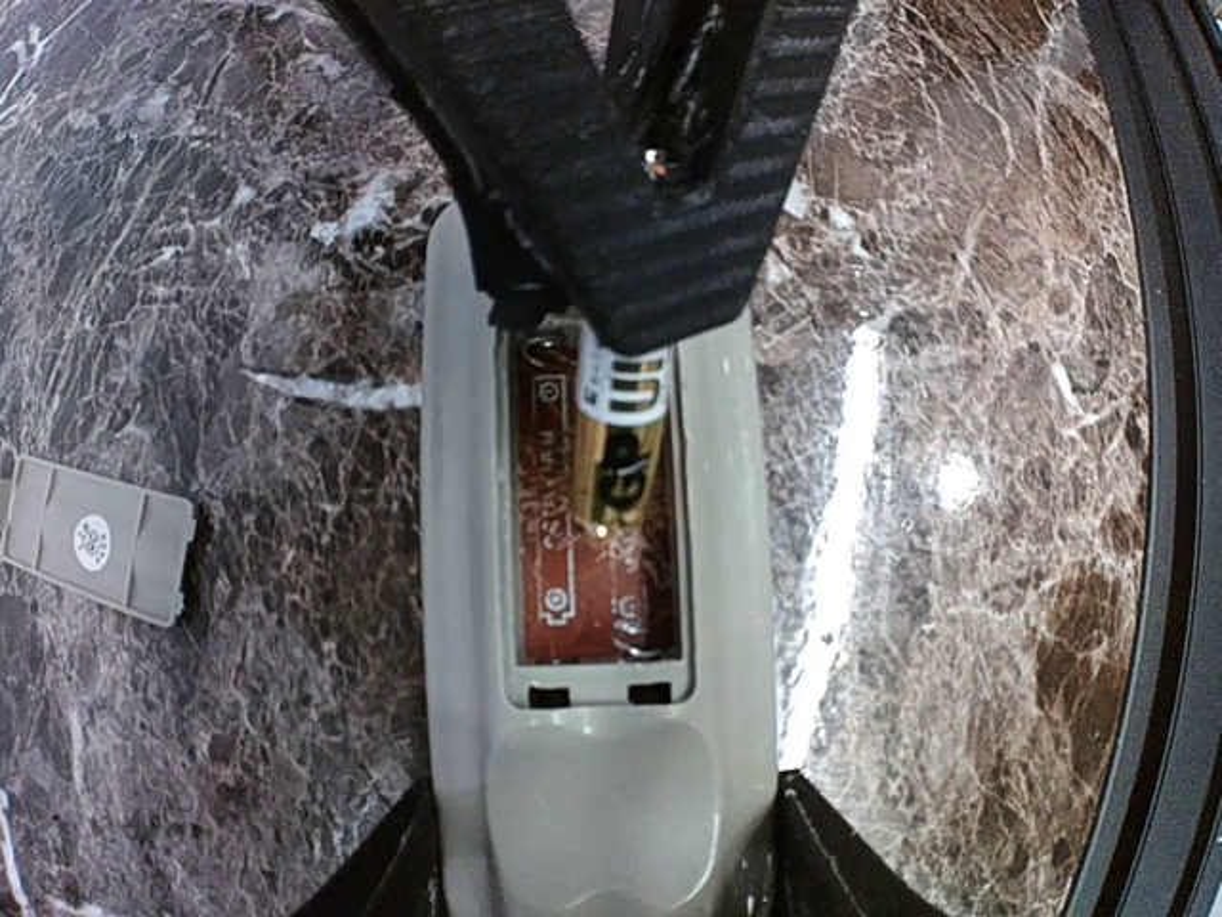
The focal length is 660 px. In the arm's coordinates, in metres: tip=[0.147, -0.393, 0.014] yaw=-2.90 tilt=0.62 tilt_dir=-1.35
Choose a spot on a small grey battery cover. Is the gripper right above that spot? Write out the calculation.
Small grey battery cover: at (104, 539)
Spot straight below the gripper: (610, 808)
Error right in the picture ≈ -0.097 m
Error up in the picture ≈ 0.042 m
Picture right, in the arm's axes = (cos(yaw), sin(yaw)) = (cos(-2.90), sin(-2.90)) = (-0.971, -0.239)
Picture up, in the arm's axes = (-sin(yaw), cos(yaw)) = (0.239, -0.971)
Move = error right · picture right + error up · picture up = -0.097 · (-0.971, -0.239) + 0.042 · (0.239, -0.971) = (0.104, -0.018) m
Goal = tip + move = (0.147, -0.393) + (0.104, -0.018) = (0.251, -0.411) m
Length of the move = √(0.104² + (-0.018)²) = 0.106 m
Lined up (within 0.02 m)? 0.106 ≥ 0.02, so no
